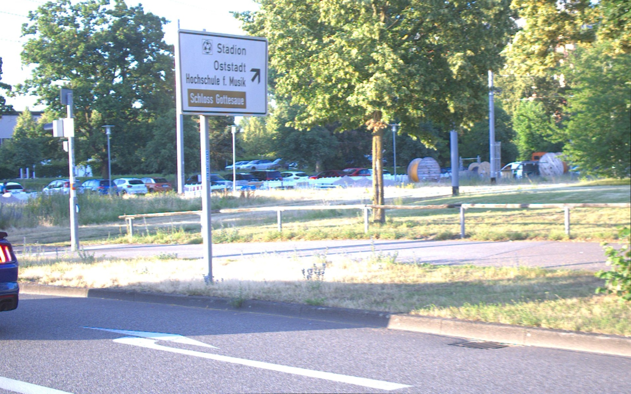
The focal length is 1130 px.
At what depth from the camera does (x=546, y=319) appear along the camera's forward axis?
417 inches

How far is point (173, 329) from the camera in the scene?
11.5 m

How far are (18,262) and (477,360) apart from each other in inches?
178

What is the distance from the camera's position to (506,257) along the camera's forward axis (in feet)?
58.5

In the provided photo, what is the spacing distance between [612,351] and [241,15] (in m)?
18.8

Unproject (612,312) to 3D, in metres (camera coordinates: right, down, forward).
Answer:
(2.93, 1.16, 11.02)

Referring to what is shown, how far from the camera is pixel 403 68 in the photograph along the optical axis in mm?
23715

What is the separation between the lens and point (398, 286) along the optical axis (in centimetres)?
1479

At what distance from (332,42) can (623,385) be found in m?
16.8

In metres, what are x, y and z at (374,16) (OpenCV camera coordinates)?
(1.29, -3.72, 23.83)

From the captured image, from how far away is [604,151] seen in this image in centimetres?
5593

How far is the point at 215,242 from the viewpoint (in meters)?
25.5

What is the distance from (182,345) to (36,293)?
1638mm

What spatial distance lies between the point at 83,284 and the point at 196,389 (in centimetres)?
771

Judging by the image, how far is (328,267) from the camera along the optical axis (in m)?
17.5

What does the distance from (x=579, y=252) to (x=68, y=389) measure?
11.6m

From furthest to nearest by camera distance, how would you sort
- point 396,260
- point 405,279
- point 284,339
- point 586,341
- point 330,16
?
point 330,16
point 396,260
point 405,279
point 284,339
point 586,341

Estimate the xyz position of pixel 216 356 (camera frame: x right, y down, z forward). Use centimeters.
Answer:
(-84, 140, 968)

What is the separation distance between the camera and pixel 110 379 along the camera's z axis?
8.62 m

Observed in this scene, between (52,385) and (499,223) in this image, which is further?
(499,223)

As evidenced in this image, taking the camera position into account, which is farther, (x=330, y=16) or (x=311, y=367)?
(x=330, y=16)

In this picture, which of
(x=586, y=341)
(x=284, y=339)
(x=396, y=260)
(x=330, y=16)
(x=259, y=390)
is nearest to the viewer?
(x=259, y=390)

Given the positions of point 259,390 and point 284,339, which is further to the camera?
point 284,339
